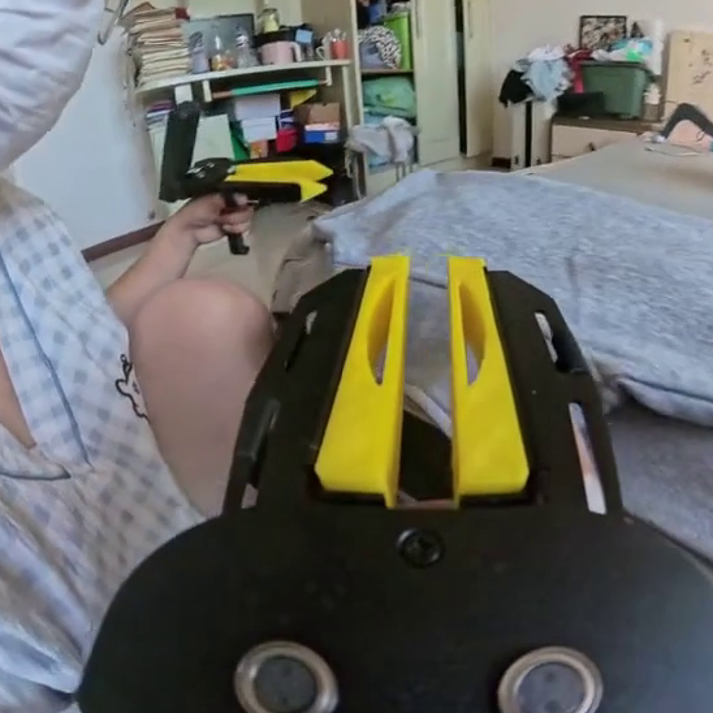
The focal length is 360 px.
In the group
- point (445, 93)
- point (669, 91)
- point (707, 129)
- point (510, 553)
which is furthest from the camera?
point (445, 93)

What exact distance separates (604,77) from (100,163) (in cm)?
312.7

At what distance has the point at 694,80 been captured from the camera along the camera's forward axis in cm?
105.3

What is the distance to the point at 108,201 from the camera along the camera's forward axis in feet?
6.391

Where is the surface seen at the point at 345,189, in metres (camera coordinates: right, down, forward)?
(-0.088, -0.990, 2.046)

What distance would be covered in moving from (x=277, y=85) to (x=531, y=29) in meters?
1.934

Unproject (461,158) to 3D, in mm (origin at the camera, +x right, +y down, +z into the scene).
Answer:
(804, -1540, 2487)

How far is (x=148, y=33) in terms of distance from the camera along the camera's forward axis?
118.2cm

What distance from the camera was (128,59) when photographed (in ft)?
4.453

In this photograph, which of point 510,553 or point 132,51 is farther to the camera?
point 132,51

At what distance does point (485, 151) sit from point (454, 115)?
1.592ft

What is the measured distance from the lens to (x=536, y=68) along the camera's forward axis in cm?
148.4

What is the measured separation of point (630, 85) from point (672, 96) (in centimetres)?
31.9

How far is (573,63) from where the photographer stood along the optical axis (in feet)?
4.681

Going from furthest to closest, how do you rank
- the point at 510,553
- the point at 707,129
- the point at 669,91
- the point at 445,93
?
1. the point at 445,93
2. the point at 669,91
3. the point at 707,129
4. the point at 510,553

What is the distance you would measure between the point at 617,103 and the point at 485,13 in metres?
1.380

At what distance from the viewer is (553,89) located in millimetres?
1535

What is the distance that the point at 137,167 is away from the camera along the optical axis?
1.912m

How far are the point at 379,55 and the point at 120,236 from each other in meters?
2.093

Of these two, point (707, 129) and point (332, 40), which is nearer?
point (707, 129)

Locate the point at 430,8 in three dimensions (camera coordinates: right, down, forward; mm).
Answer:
(412, -2320, 1682)

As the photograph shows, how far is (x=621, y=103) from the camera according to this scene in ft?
4.447
